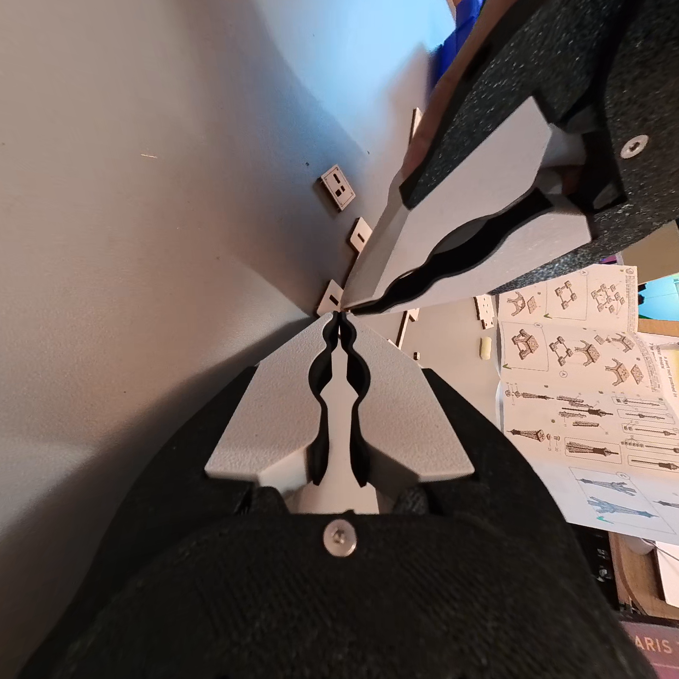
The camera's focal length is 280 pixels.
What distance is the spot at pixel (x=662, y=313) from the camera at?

The spot at pixel (x=662, y=313) sits about 3.963 m away.

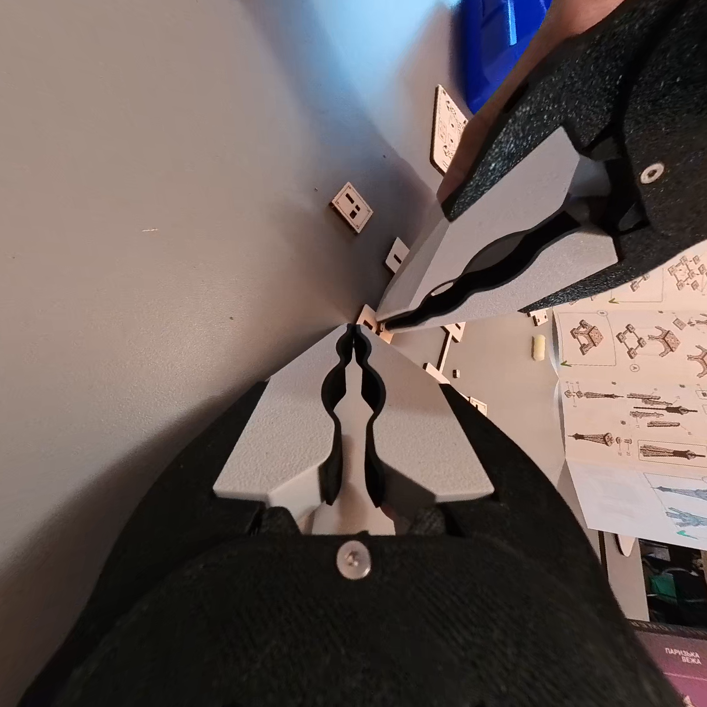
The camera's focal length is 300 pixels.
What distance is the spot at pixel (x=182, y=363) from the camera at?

The spot at pixel (x=182, y=363) sits about 0.107 m away.

